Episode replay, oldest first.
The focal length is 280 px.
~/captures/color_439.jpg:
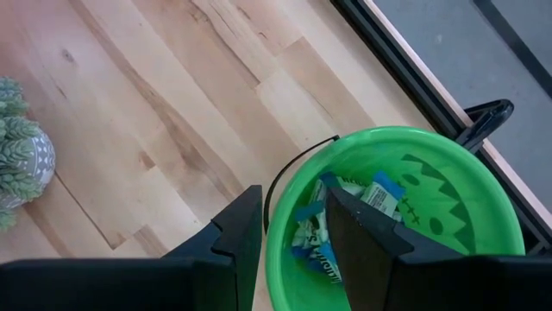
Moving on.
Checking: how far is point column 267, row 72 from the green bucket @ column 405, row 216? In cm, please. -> 20.8
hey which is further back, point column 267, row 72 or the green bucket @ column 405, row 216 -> point column 267, row 72
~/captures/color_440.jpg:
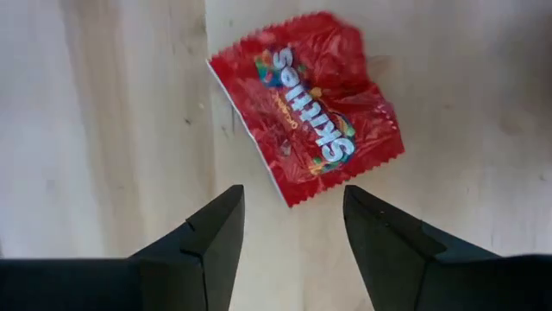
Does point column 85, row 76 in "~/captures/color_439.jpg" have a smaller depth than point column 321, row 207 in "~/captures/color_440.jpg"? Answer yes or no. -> no
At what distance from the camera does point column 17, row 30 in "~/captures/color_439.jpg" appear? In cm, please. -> 30.3
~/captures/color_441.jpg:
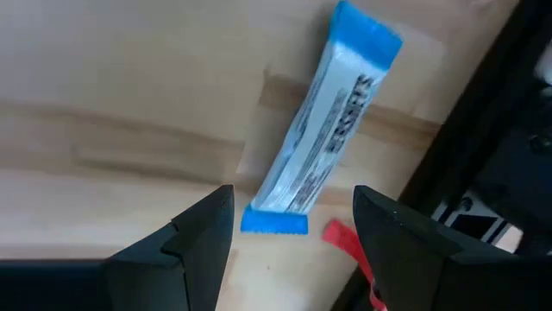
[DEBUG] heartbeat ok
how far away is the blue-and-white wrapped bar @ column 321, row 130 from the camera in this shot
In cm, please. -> 10.6
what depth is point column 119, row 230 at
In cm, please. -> 11.7
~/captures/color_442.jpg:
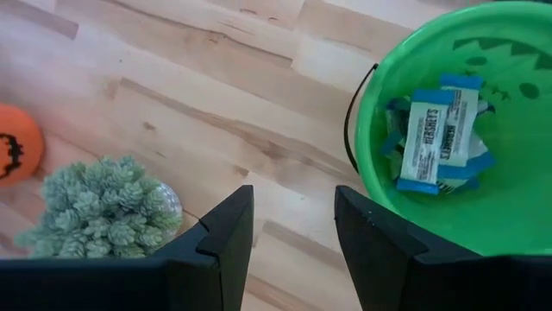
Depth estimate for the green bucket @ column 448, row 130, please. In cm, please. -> 24.5
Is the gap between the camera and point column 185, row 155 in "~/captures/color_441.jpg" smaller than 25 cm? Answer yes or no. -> yes
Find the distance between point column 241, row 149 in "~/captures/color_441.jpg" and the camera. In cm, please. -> 11.3
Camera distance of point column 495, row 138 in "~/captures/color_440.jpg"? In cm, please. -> 13.4
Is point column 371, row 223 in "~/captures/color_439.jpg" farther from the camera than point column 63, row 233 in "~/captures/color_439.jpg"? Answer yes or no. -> no
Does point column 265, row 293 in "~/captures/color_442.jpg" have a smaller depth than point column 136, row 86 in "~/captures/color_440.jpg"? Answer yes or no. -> no
